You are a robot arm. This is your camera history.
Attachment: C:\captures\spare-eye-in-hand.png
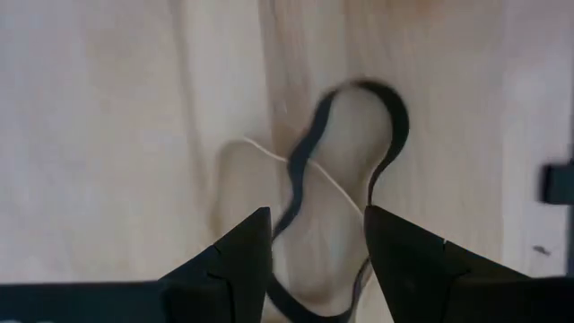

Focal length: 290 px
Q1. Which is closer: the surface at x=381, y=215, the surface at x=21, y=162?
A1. The nearer one is the surface at x=381, y=215.

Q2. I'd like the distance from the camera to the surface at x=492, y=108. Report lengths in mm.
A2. Close to 175 mm.

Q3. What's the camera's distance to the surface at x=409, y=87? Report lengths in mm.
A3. About 170 mm.

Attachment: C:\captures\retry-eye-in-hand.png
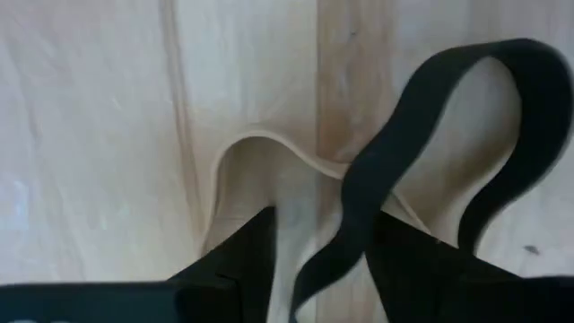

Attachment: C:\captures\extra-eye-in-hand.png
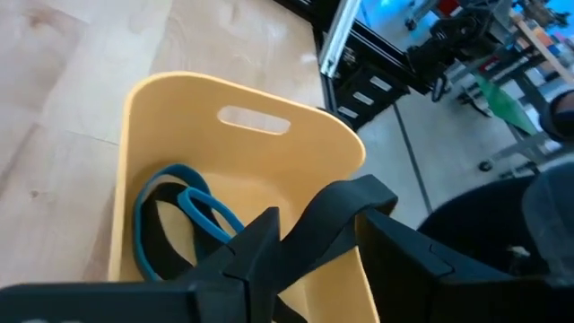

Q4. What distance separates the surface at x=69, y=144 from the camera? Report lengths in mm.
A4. Maybe 167 mm.

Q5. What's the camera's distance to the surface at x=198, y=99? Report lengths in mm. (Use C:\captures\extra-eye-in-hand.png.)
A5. 148 mm or so.

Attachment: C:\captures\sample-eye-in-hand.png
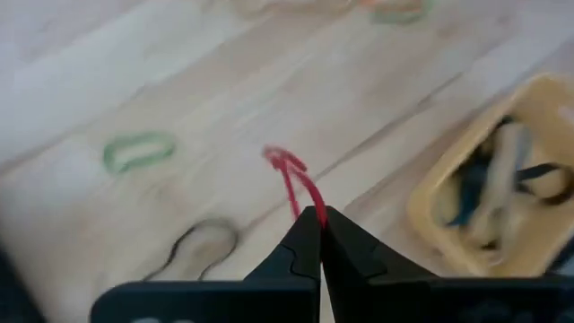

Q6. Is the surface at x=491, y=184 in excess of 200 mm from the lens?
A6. yes

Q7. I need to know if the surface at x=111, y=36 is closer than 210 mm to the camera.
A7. no

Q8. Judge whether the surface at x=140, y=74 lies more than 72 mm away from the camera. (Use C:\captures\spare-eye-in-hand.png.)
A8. yes

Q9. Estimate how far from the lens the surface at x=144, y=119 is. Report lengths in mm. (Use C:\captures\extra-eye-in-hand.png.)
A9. The depth is 132 mm.

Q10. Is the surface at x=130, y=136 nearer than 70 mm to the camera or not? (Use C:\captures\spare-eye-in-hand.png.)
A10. no

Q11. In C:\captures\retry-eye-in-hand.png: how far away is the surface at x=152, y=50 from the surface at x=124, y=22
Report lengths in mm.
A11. Looks like 11 mm.

